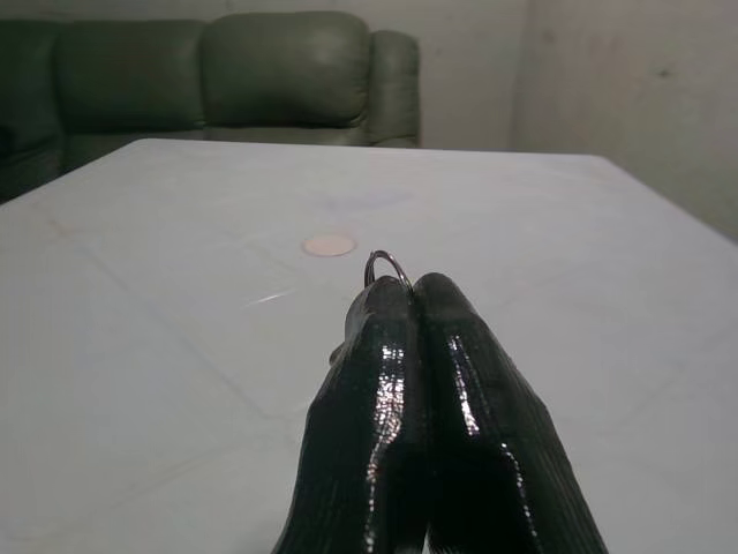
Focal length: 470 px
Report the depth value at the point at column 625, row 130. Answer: 87.5 centimetres
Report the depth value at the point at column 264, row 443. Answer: 23.0 centimetres
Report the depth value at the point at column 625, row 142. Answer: 87.4 centimetres
